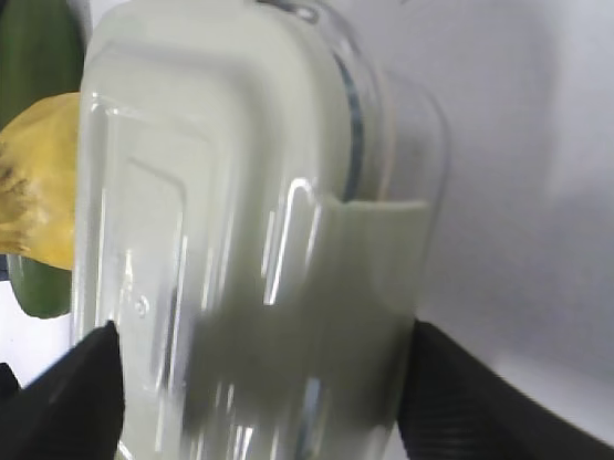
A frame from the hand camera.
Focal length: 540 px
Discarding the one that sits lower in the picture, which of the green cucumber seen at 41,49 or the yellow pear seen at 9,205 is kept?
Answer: The green cucumber
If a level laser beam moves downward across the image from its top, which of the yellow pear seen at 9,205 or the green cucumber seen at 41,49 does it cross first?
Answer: The green cucumber
